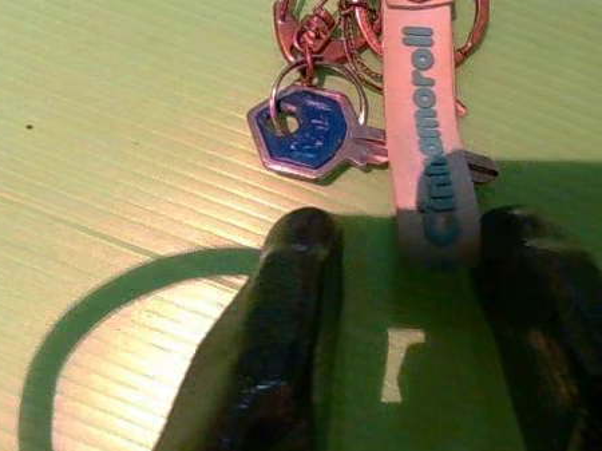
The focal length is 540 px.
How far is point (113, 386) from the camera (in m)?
0.101
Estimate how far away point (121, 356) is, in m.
0.102
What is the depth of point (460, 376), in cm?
9.9
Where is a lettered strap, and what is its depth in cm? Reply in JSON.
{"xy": [434, 186], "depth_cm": 10.0}
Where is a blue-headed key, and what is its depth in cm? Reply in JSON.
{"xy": [329, 142], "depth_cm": 10.7}
